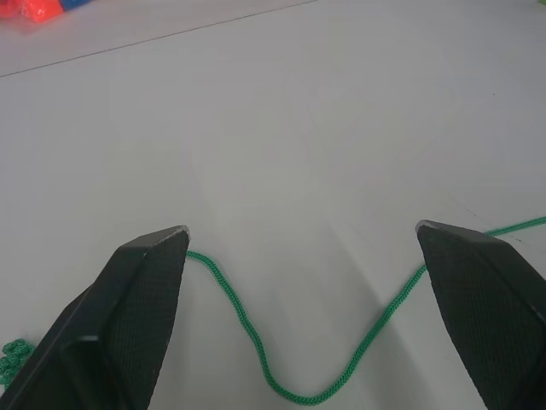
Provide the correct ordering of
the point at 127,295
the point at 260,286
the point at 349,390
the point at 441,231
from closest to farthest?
the point at 127,295
the point at 441,231
the point at 349,390
the point at 260,286

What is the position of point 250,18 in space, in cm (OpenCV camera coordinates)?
(-2.1, -17.4, 31.5)

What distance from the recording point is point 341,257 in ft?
0.515

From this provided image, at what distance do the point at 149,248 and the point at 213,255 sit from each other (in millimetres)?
87

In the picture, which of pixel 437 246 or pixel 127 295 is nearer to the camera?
pixel 127 295

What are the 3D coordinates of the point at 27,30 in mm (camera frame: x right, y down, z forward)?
(-240, -170, 326)

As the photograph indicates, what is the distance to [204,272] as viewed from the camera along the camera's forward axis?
6.04 inches

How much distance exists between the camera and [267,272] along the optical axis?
0.154 metres

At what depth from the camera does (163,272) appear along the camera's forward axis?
80 mm

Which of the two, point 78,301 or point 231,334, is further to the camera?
point 231,334

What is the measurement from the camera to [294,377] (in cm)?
12.8

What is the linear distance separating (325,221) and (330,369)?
0.223 feet

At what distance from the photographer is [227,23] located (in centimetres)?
31.1

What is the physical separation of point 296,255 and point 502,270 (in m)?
0.100

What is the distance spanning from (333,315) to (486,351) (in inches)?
3.04

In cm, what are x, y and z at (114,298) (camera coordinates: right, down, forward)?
(-2.8, 1.7, 6.0)

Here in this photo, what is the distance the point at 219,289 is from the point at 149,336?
78 mm

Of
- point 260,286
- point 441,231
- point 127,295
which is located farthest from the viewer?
point 260,286

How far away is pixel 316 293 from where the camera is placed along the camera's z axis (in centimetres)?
14.8

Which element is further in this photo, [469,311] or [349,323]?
[349,323]

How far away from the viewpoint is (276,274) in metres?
0.153

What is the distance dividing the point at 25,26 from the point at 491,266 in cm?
43.7

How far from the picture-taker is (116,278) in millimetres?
65
